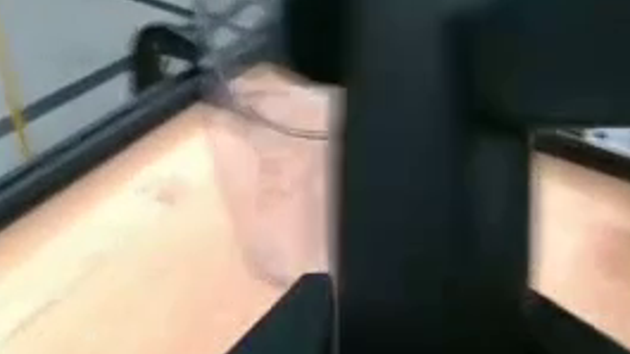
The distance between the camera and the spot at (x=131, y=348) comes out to 15.0 inches.
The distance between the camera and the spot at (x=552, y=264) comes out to 18.9 inches.
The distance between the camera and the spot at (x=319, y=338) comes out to 3.3 inches.
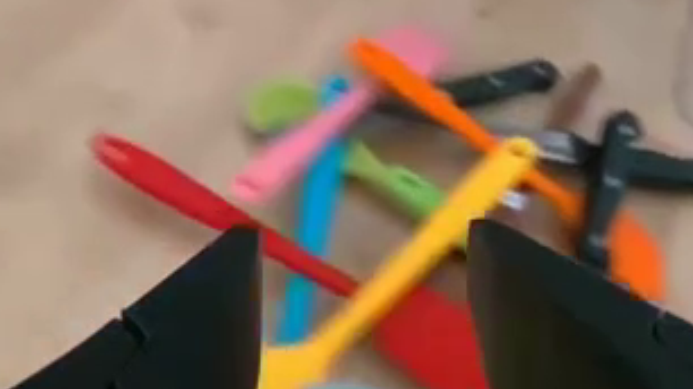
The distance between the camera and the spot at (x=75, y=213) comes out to 12.8 inches.
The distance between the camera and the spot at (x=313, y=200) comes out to 13.6 inches.
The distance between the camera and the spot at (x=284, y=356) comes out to 12.1 inches.
